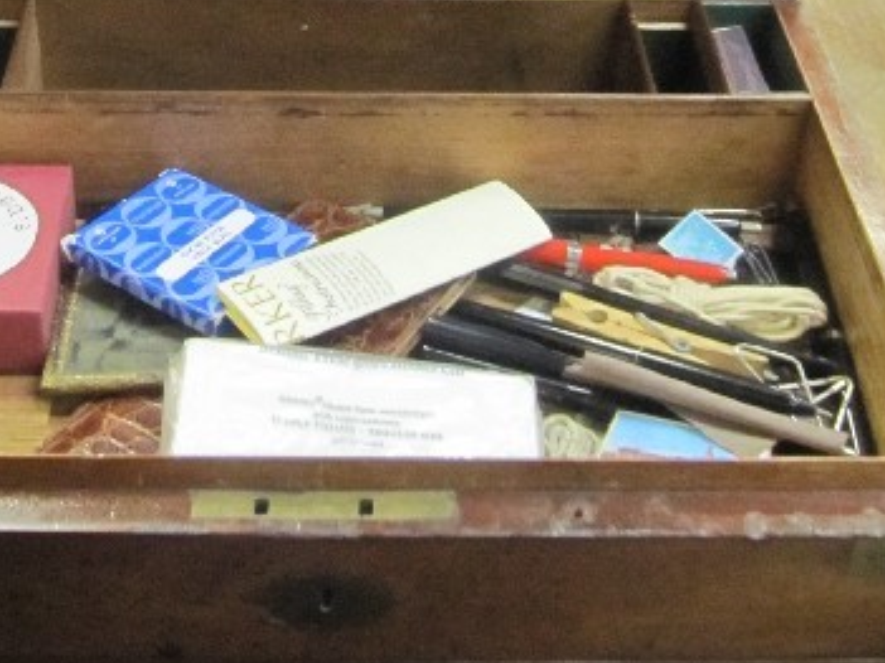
Question: Tell which of the blue patterned box seen at (185,245) and the pen seen at (631,379) is physically bigger.
A: the pen B: the blue patterned box
Answer: A

Question: What depth does the camera see the white business card seen at (379,263) at?
A: 755 millimetres B: 1378 millimetres C: 4591 millimetres D: 2516 millimetres
Answer: A

Question: Quick question, how long is the white paper card seen at (341,409)?
A: 110 millimetres B: 220 millimetres C: 439 millimetres
Answer: A

